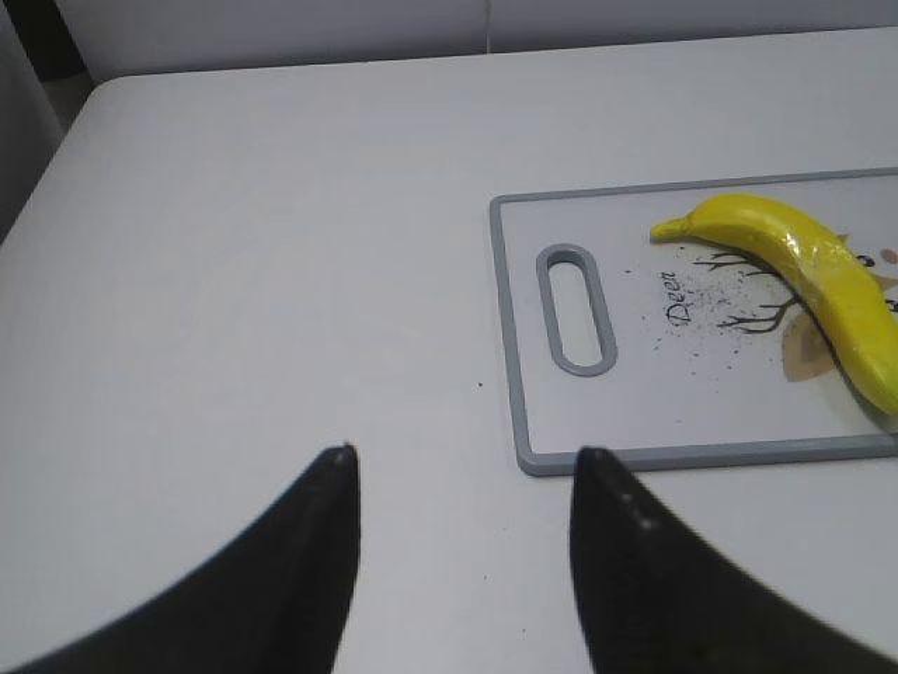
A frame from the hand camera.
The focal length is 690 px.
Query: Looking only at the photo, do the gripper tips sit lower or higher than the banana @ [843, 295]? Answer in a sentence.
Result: In the photo, the gripper tips appear lower than the banana @ [843, 295].
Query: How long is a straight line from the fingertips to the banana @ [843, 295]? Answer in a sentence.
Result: From the fingertips, the distance to the banana @ [843, 295] comes to 359 mm.
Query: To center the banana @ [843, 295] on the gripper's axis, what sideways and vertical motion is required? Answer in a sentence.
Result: In the gripper's frame, pointing the fingers straight at the banana @ [843, 295] calls for a shift of 220 mm to the right and 56 mm down.
